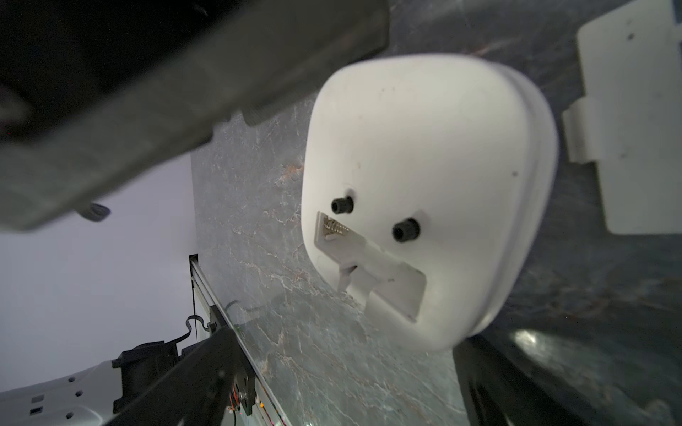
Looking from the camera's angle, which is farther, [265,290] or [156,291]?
[156,291]

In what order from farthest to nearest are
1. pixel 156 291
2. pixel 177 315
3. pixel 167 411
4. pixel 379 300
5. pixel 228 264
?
pixel 177 315 → pixel 156 291 → pixel 228 264 → pixel 379 300 → pixel 167 411

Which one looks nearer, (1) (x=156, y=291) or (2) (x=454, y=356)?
(2) (x=454, y=356)

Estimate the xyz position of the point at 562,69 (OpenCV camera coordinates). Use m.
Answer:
(0.069, -0.040, 0.074)

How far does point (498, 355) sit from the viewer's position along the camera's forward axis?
0.259 ft

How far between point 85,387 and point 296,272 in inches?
12.42

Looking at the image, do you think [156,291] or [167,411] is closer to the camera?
[167,411]

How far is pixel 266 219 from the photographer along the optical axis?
0.817 feet

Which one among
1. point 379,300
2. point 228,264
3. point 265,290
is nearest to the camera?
point 379,300

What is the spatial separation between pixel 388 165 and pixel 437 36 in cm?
6.4

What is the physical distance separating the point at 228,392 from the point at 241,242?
0.234 meters

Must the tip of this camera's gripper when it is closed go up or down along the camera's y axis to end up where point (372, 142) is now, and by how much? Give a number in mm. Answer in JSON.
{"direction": "up", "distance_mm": 72}

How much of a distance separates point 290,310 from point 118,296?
0.528 m

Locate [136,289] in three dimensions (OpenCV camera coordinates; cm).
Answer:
(-45.9, 17.1, 53.2)

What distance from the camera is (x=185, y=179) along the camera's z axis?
53.9cm

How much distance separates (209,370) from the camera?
78 mm

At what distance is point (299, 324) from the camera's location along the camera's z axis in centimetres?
21.6

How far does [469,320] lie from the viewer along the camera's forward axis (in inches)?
2.60

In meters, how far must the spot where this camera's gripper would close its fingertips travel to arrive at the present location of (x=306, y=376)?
0.155

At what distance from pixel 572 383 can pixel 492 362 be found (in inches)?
1.22

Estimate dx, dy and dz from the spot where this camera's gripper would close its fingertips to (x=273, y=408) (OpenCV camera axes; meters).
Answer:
(-0.083, 0.174, 0.191)

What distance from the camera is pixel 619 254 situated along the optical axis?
6.9cm

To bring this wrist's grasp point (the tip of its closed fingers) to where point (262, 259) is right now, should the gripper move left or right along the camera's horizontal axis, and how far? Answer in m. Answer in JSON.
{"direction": "left", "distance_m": 0.091}

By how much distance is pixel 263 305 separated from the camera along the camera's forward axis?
27.9cm

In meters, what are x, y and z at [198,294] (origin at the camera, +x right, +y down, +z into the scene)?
(-0.344, 0.193, 0.568)

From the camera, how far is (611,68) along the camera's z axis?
67 mm
